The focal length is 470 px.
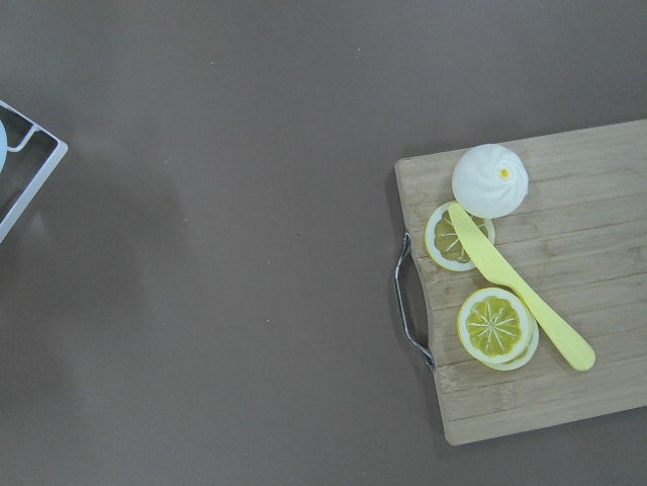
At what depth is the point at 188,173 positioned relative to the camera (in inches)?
15.54

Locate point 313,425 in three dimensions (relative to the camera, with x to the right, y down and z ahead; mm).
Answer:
(-8, 145, 380)

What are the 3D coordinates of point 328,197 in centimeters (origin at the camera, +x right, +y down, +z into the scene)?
(0.3, -4.0, 39.8)

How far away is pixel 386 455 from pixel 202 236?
23.3 cm

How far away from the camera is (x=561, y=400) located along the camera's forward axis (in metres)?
0.38

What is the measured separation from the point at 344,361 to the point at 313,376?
27mm

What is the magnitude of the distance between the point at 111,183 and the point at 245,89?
137 millimetres

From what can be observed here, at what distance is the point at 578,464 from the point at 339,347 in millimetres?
222

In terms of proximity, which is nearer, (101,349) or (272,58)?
(101,349)

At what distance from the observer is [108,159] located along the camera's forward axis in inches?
15.46

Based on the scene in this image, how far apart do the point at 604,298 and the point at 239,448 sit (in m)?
0.32

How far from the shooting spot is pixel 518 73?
416mm

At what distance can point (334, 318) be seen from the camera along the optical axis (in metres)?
0.39

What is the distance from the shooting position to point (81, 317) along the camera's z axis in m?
0.38

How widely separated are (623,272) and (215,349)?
1.130 ft

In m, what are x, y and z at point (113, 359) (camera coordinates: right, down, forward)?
(-0.169, 0.092, 0.378)

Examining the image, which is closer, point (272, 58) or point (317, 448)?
point (317, 448)

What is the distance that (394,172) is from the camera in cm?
40.3

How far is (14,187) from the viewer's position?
38.6 cm

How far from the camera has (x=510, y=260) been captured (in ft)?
1.27
